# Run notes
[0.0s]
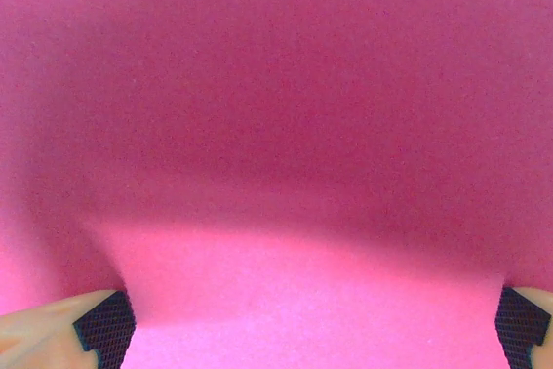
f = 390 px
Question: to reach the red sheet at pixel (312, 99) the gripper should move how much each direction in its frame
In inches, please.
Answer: 0.0 in to the left, 2.0 in up and 0.1 in forward

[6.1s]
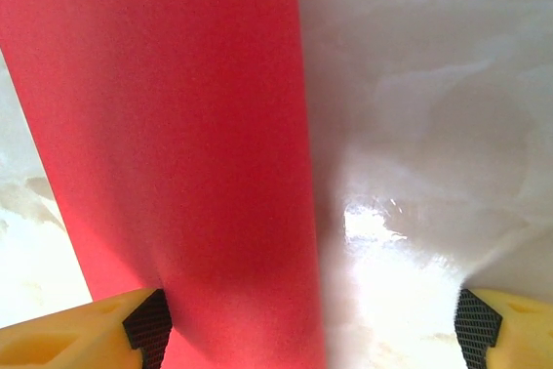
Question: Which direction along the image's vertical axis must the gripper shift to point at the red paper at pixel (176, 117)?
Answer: up

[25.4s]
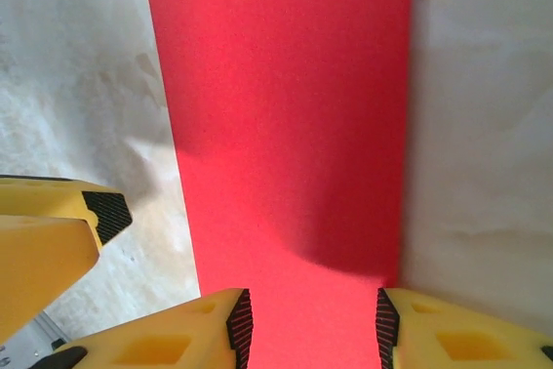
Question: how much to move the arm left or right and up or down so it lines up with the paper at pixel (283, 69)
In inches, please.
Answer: 0.3 in to the left and 2.0 in up

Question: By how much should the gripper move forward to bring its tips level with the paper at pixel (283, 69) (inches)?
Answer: 1.2 in

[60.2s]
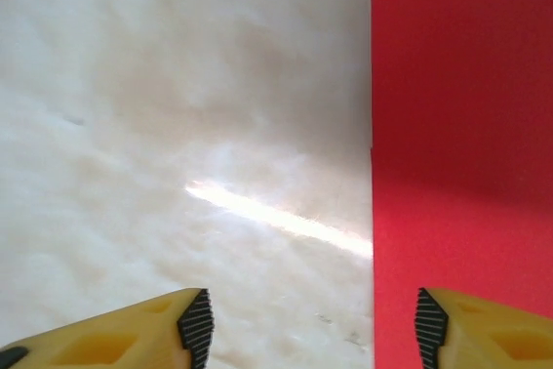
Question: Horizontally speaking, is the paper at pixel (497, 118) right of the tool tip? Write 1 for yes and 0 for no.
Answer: 1

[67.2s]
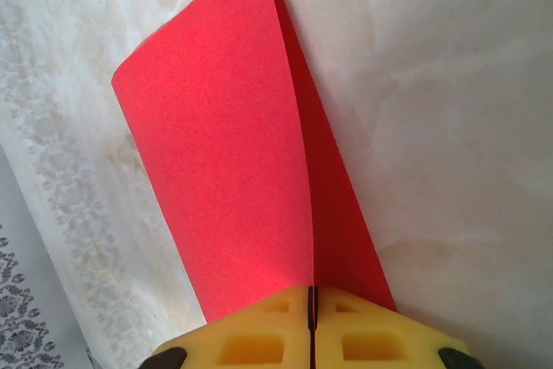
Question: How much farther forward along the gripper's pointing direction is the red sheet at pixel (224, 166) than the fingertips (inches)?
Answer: 1.1 in

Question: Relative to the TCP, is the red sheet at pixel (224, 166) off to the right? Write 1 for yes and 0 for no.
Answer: 0

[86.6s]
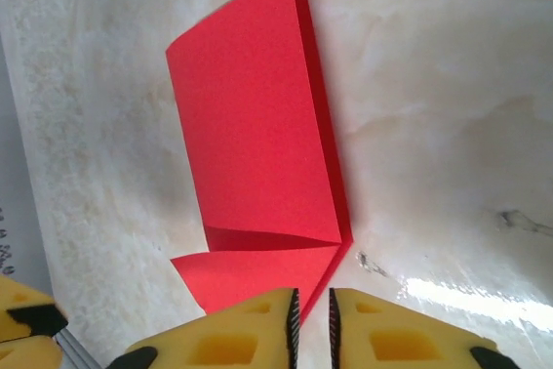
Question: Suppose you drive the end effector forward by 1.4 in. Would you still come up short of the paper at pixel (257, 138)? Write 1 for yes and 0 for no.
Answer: 1

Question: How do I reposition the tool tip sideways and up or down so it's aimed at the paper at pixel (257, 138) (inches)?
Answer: 0.9 in to the left and 0.5 in up

